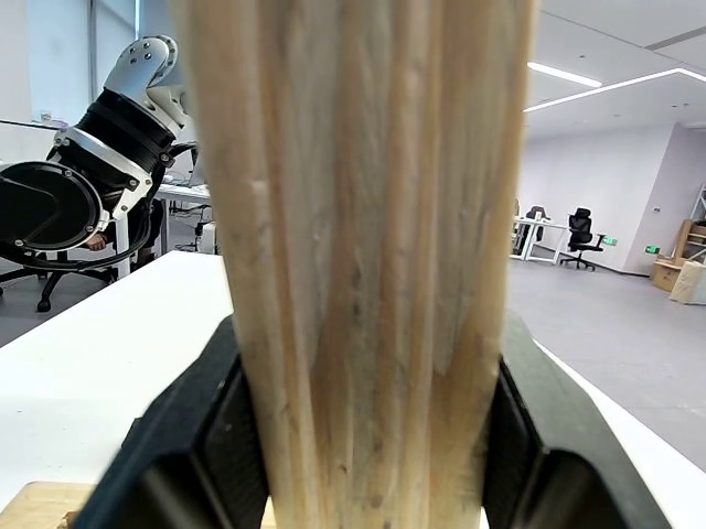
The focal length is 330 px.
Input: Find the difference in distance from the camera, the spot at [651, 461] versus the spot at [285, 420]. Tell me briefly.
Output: 274 millimeters, approximately.
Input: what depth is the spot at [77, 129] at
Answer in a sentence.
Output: It's 261 millimeters away.
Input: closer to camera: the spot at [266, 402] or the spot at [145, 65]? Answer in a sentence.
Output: The spot at [266, 402] is in front.
